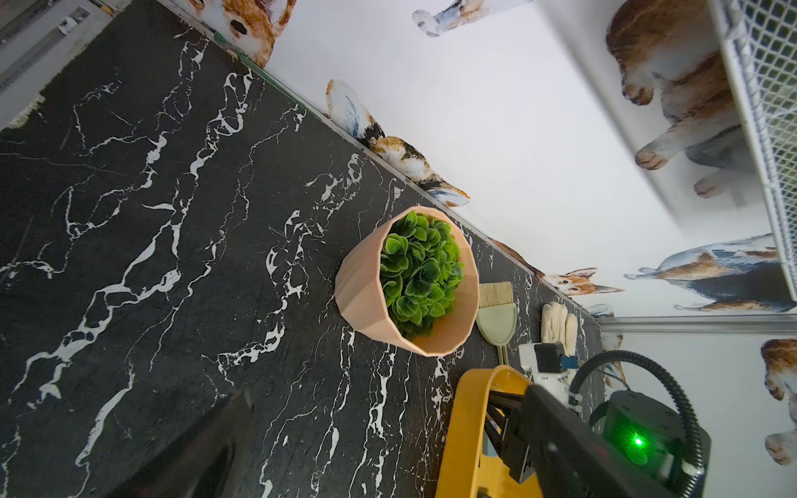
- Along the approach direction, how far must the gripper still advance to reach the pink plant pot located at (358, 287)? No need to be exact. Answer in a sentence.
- The approach-axis offset between the TCP and the pink plant pot is 0.15 meters.
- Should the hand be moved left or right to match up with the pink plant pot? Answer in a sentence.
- The pink plant pot is positioned to the gripper's left.
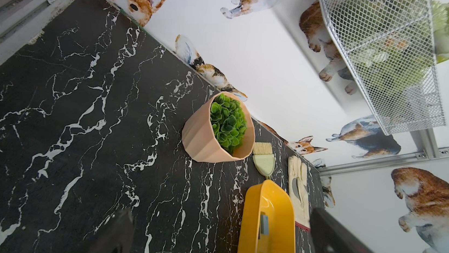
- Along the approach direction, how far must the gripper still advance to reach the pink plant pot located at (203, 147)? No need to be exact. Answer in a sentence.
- The approach-axis offset between the TCP and the pink plant pot is 0.23 meters.
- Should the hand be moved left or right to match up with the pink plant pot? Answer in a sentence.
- The pink plant pot is positioned to the gripper's left.
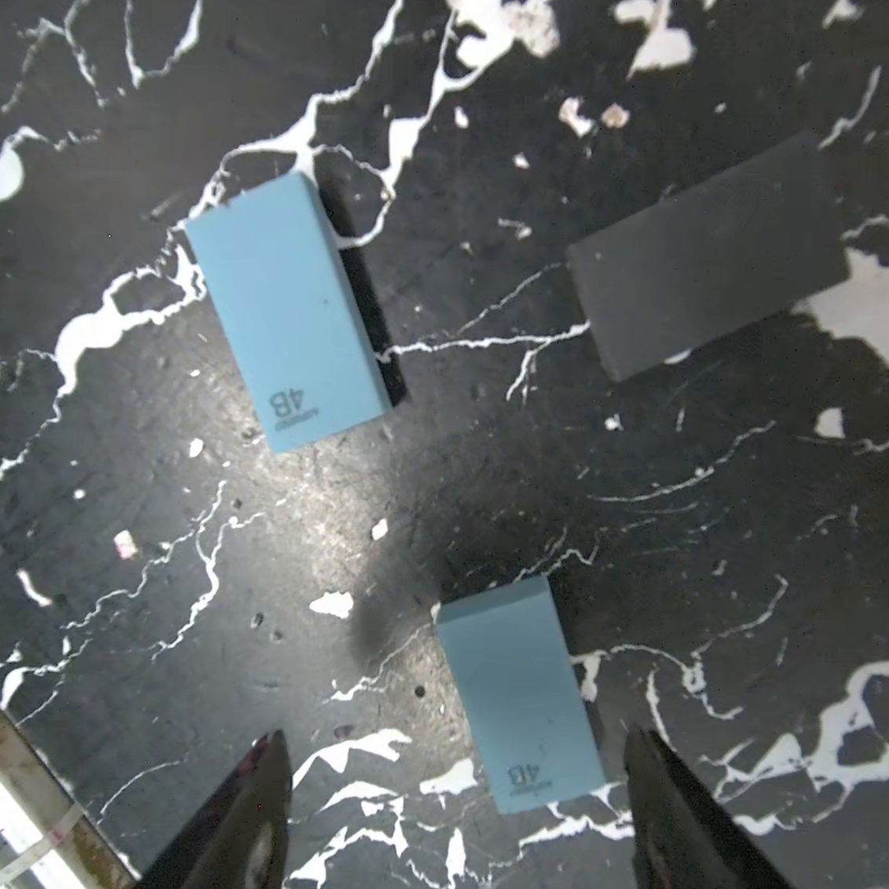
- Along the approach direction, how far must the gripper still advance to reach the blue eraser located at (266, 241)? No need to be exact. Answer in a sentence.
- The approach-axis offset between the TCP and the blue eraser located at (266, 241) is 0.04 meters.
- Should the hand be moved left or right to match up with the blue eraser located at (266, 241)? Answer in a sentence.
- The blue eraser located at (266, 241) is positioned to the gripper's left.
